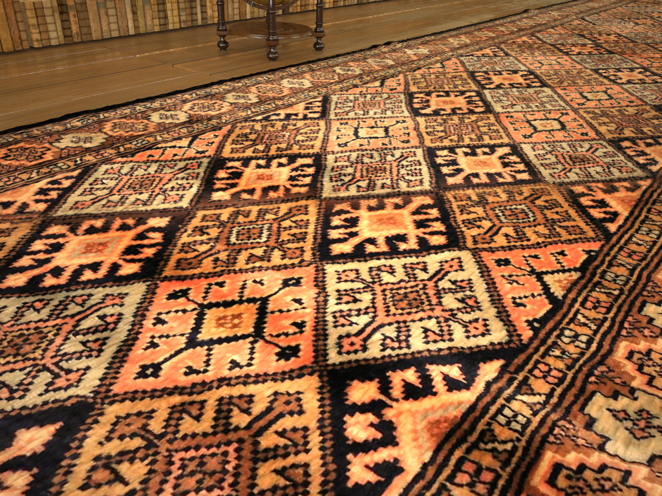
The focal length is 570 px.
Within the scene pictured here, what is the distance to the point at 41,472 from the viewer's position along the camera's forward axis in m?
1.58

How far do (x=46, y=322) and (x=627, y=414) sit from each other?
2060 millimetres

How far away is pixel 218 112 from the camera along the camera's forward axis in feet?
14.6

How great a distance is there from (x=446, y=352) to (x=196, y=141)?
8.27 feet

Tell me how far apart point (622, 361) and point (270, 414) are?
4.17ft

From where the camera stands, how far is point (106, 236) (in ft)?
8.93

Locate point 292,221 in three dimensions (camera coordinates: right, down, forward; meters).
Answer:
(-0.20, -0.20, 2.92)

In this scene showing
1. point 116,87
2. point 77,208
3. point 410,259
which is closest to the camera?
point 410,259

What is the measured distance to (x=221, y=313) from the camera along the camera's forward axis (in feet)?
7.34

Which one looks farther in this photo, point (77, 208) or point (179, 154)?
point (179, 154)

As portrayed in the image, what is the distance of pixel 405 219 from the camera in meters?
2.98

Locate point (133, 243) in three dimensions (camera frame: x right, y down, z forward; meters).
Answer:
(-0.92, -0.07, 2.67)

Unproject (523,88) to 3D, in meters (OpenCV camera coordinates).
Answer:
(1.83, -1.63, 5.44)

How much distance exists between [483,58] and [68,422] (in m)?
6.06

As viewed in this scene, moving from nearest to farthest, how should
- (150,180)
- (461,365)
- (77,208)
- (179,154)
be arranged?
(461,365), (77,208), (150,180), (179,154)

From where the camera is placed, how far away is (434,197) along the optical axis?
3238 mm

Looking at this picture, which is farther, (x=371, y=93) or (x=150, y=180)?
(x=371, y=93)

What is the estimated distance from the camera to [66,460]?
161cm

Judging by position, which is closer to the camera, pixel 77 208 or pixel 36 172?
pixel 77 208

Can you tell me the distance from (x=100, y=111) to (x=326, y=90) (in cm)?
191

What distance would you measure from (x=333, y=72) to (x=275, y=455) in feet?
15.5

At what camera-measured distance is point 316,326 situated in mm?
2181

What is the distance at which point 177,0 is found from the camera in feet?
24.3
